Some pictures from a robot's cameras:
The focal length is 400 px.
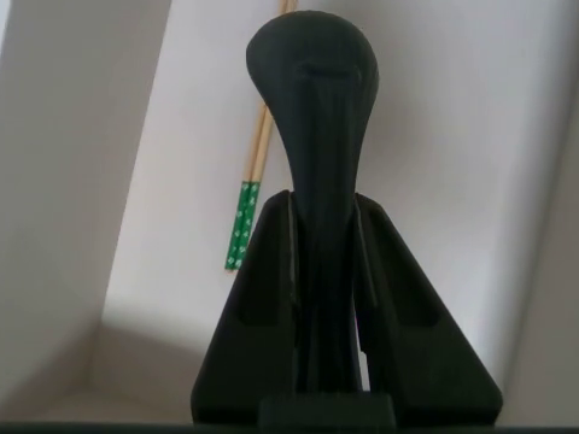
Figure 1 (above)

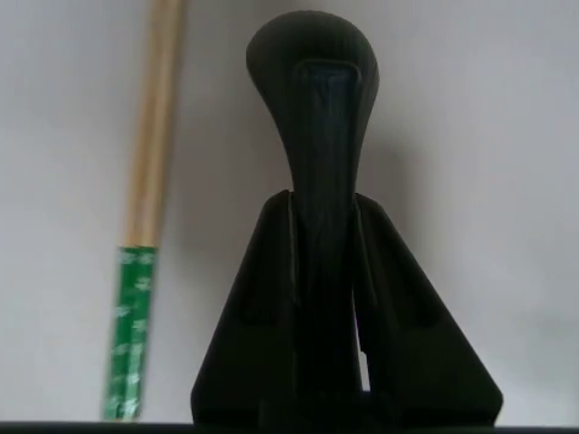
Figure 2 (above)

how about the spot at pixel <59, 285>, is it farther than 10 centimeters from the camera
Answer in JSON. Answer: {"answer": true}
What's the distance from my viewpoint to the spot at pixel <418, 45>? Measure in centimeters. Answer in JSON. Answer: {"answer_cm": 17.0}
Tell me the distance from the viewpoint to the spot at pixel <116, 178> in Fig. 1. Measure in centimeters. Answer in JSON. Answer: {"answer_cm": 31.4}
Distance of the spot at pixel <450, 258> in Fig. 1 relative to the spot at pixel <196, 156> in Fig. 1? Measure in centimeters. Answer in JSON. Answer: {"answer_cm": 21.6}
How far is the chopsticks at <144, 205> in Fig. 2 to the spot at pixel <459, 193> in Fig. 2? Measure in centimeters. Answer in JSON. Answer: {"answer_cm": 13.4}
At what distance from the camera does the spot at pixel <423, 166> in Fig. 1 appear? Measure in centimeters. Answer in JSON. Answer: {"answer_cm": 30.1}
